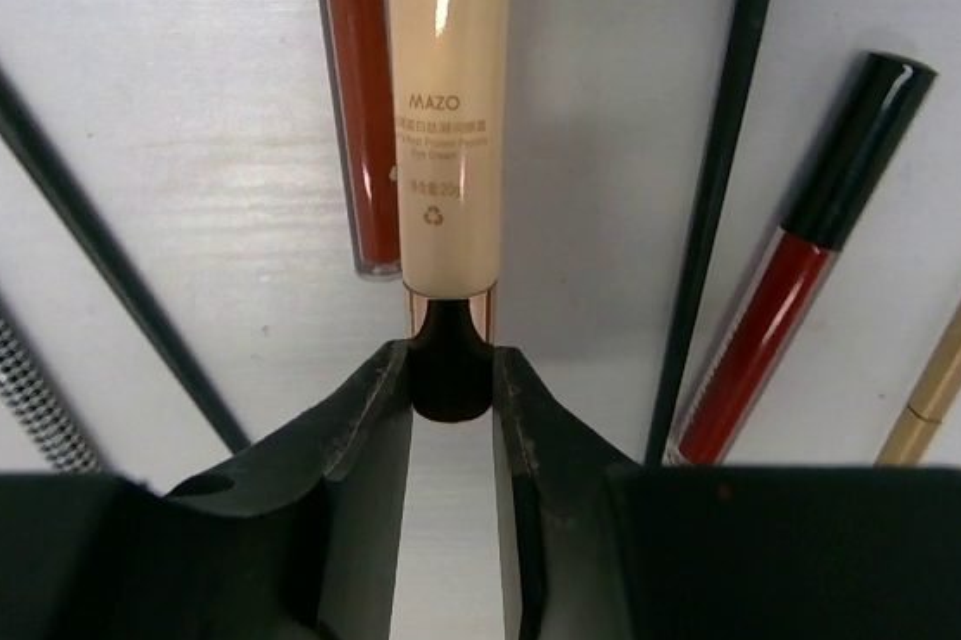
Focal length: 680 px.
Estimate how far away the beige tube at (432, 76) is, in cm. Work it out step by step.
Actual size ~ 1.9 cm
Edge pixels: (391, 76), (505, 76)
Size in pixels = 505 - 391 = 114 px
Depth = focal length * actual size / size in pixels = 680 * 1.9 / 114 = 11.3 cm
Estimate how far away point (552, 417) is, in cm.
9.9
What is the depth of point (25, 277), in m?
0.155
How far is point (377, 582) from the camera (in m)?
0.109
